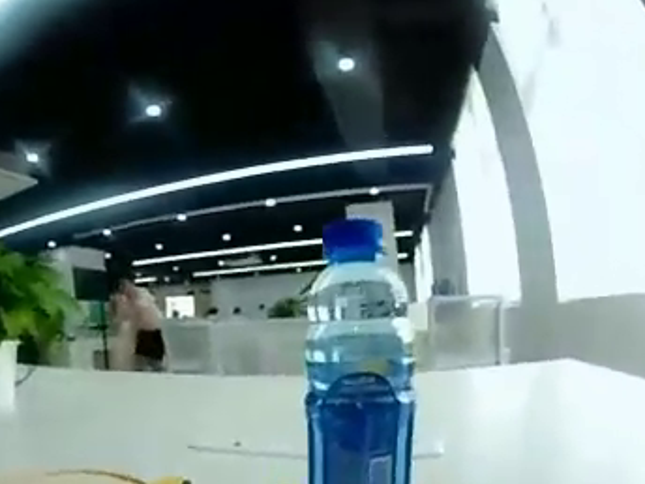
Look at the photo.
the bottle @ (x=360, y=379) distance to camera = 0.20 metres
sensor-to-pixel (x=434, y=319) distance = 2.10 metres
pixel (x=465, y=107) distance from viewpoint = 3.48 metres
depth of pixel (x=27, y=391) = 0.69 metres
